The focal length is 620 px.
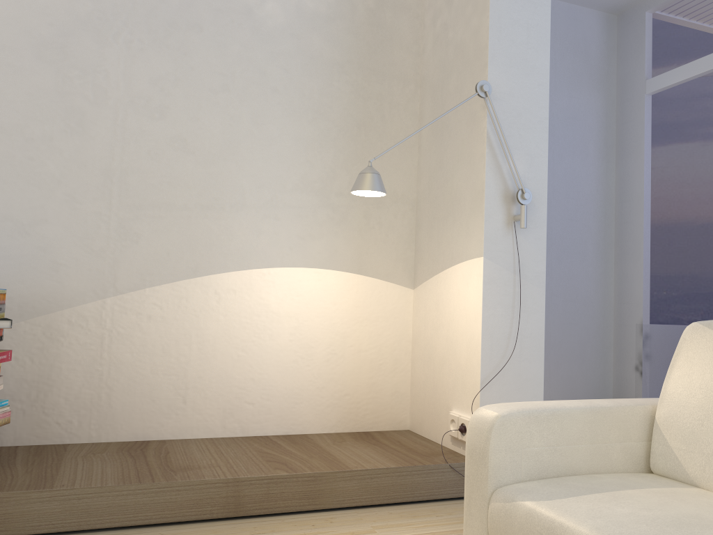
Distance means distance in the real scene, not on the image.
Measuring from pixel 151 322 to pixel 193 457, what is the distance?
0.69 meters

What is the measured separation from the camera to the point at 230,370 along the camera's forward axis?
310cm

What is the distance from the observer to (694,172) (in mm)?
8095

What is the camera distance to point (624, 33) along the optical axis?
18.3ft

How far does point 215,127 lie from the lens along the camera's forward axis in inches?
123

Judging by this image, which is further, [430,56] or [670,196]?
[670,196]

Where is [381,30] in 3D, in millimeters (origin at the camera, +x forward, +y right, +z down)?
(3485, 143, -1334)

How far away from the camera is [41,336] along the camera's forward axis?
2.80 meters

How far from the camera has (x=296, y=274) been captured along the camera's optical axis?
3.24m

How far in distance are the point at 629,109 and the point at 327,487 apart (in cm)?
451

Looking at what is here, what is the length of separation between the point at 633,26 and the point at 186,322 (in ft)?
15.6

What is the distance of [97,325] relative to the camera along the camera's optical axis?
9.48ft

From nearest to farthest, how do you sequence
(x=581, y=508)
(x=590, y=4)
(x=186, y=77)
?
1. (x=581, y=508)
2. (x=186, y=77)
3. (x=590, y=4)

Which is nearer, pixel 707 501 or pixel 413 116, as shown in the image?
pixel 707 501

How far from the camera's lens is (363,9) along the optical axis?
345 centimetres

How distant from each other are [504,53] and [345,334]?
1621 millimetres

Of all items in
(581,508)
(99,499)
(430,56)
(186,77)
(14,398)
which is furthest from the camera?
(430,56)

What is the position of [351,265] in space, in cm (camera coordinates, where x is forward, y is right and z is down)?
(336, -2, -1)

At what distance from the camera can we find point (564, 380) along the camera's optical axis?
5.28 m

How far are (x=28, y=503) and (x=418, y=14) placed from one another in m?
3.08

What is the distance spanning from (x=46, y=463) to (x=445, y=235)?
6.80ft

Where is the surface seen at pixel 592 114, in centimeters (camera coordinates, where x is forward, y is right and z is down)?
(551, 210, -136)

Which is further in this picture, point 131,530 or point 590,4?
point 590,4
